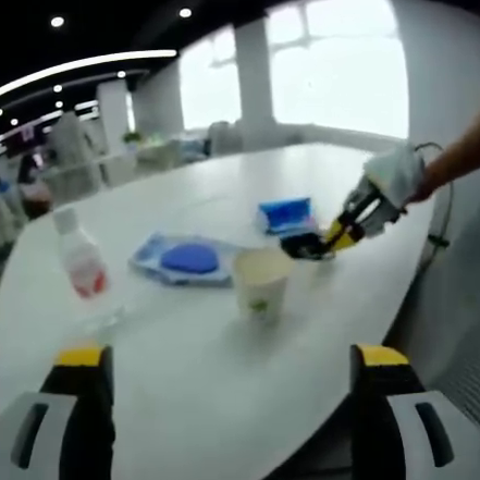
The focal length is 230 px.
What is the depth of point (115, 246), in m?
0.495
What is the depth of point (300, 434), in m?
0.159
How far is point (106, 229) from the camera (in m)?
0.582
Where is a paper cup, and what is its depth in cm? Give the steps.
Position in the image: (260, 269)
Endpoints: (249, 318), (267, 248)
Size in the image = √((267 − 249)² + (318 − 248)²) = 72 px
Actual size ≈ 8.9 cm
Distance = focal length × actual size / size in the image = 230 × 8.9 / 72 = 28.4 cm
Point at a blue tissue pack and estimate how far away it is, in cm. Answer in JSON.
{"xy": [282, 217], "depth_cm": 50.9}
